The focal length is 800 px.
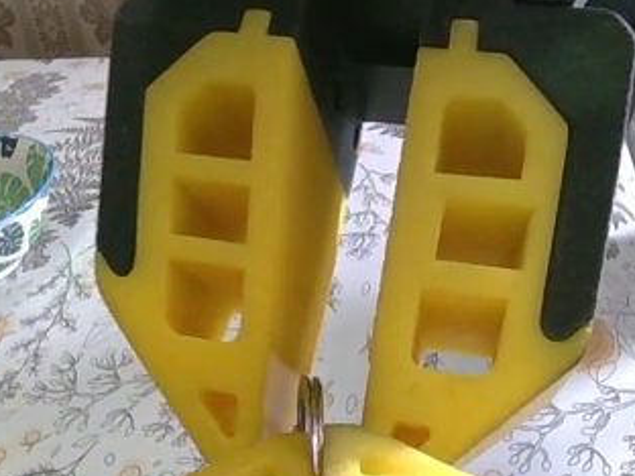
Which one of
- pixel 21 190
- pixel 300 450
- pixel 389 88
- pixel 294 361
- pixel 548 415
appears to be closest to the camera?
pixel 300 450

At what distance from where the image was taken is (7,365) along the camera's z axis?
401 mm

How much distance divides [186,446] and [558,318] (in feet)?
0.92

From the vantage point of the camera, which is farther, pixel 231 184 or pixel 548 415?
pixel 548 415

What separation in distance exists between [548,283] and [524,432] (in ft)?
0.85

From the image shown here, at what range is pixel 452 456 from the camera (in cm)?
10.0

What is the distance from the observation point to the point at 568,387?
0.36 meters

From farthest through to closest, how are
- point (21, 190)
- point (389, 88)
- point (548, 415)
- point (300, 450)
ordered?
point (21, 190)
point (548, 415)
point (389, 88)
point (300, 450)

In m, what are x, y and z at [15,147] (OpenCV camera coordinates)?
(-0.187, -0.056, 0.484)

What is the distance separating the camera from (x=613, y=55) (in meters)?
0.10

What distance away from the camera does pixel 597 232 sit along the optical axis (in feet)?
0.31

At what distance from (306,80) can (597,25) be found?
4.0 cm

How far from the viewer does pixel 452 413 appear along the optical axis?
9.9 centimetres

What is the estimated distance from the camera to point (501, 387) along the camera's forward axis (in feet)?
0.32

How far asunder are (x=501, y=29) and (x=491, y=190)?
20mm

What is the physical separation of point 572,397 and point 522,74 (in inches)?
11.14

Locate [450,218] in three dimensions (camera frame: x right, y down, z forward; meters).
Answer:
(0.017, -0.003, 0.101)

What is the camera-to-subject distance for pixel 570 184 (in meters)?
0.10

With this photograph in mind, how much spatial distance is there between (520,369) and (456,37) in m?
0.04

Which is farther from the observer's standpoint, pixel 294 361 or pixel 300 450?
pixel 294 361

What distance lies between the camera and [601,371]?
0.36 meters

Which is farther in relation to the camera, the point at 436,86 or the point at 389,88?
the point at 389,88

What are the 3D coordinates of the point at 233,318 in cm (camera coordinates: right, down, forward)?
(-1.3, 1.2, 12.4)
